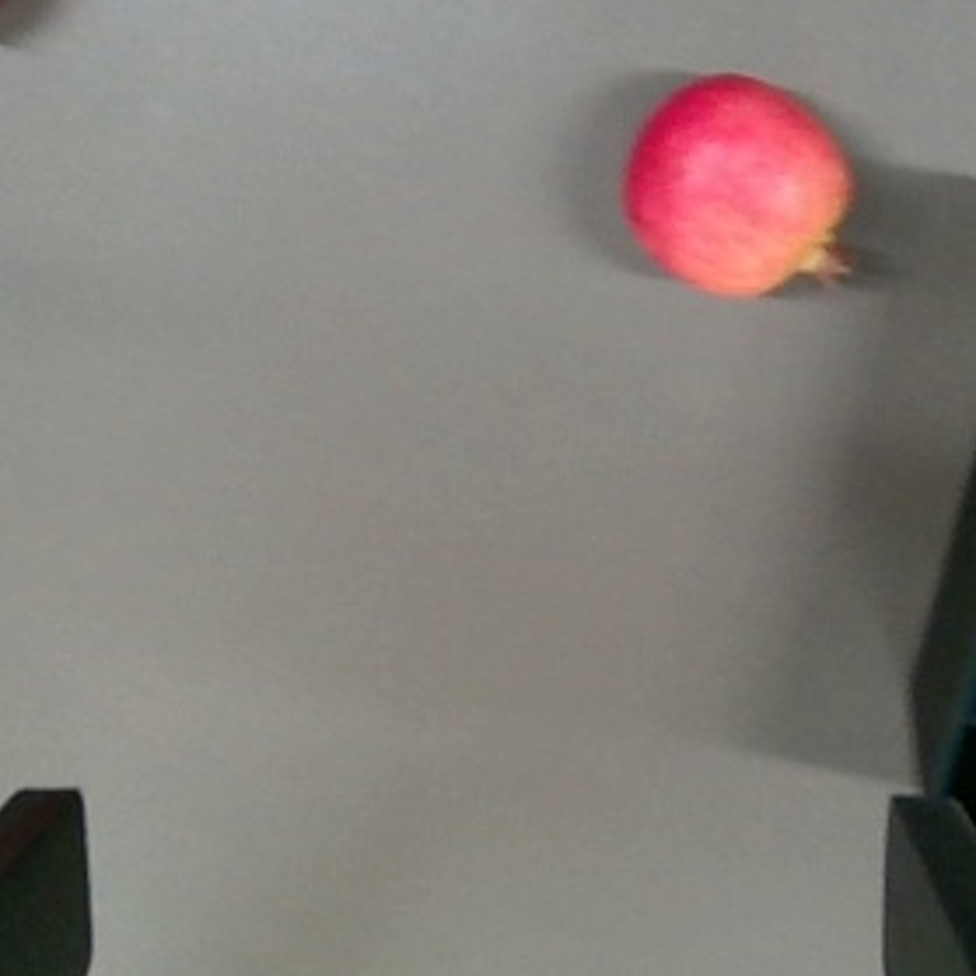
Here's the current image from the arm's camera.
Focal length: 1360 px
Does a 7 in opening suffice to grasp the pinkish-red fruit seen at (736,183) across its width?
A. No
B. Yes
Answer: B
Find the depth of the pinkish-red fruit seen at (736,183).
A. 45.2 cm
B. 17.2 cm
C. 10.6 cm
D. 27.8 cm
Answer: A
